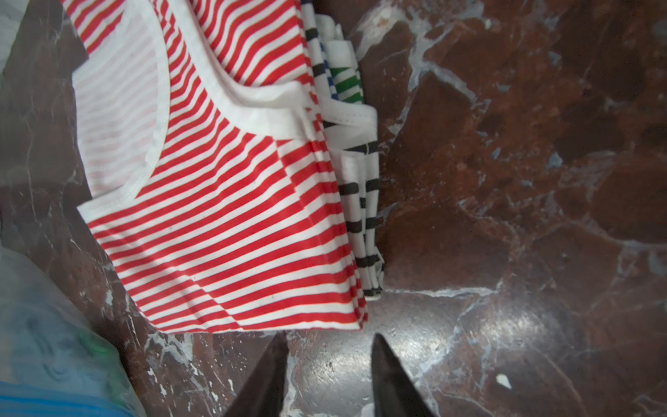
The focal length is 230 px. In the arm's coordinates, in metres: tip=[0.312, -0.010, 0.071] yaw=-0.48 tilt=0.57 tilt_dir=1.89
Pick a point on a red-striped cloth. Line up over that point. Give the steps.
Red-striped cloth: at (212, 214)
Where the gripper would land: (347, 315)
Gap right in the image ≈ -0.097 m
Gap up in the image ≈ 0.042 m
Image right, in the arm's axes = (cos(yaw), sin(yaw)) = (cos(-0.48), sin(-0.48)) = (0.887, -0.462)
Image up, in the arm's axes = (-sin(yaw), cos(yaw)) = (0.462, 0.887)
Move = gap right × image right + gap up × image up = -0.097 × (0.887, -0.462) + 0.042 × (0.462, 0.887) = (-0.067, 0.082) m
Target = tip + move = (0.312, -0.010) + (-0.067, 0.082) = (0.245, 0.072) m
Distance to move = √((-0.067)² + 0.082²) = 0.106 m
Lined up before the move (within 0.02 m)? 0.106 ≥ 0.02, so no
